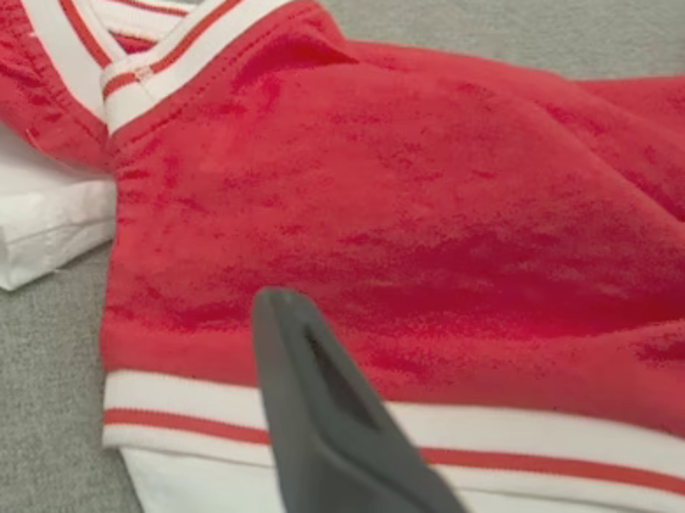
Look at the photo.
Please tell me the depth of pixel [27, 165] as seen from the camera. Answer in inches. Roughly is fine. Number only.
9
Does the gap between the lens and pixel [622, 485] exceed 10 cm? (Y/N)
Y
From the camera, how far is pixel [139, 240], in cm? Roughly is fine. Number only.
20
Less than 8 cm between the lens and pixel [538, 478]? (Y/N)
N
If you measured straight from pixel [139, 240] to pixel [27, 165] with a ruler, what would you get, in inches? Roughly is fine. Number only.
2
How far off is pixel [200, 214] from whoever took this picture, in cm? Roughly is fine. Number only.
20
